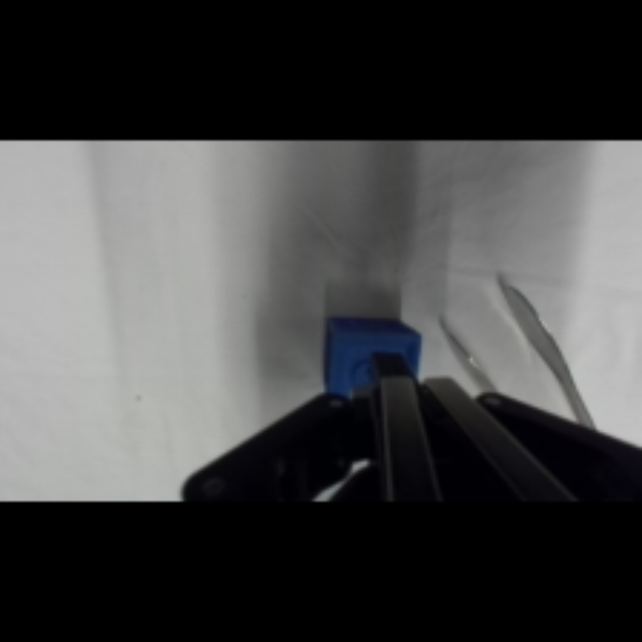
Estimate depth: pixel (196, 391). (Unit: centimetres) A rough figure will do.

26 centimetres

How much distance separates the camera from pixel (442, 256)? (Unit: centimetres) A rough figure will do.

25 centimetres

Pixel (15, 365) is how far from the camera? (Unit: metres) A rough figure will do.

0.26 metres

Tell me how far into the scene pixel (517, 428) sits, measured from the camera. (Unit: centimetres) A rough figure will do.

10 centimetres

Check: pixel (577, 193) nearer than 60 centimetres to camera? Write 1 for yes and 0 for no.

1

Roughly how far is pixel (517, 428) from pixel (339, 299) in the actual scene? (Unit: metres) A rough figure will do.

0.16 metres

